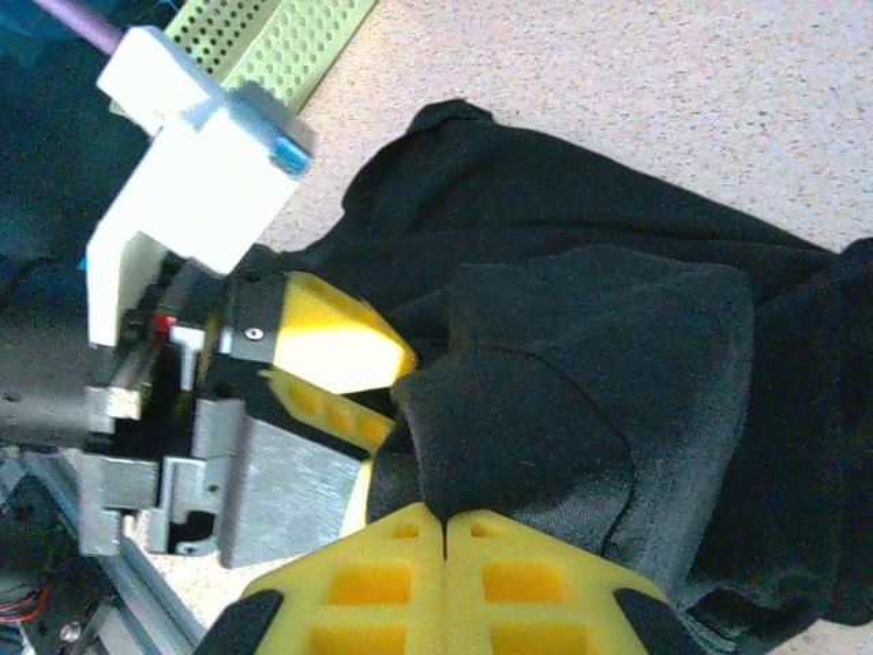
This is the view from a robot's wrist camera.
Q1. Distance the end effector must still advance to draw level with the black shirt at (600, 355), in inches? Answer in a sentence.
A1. Counting only the direction the gripper points, the black shirt at (600, 355) is ahead of the jaw tips by 1.8 in.

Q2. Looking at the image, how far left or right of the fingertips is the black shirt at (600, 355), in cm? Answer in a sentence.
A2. To be in line with the black shirt at (600, 355), the fingertips should slide 3.8 cm right.

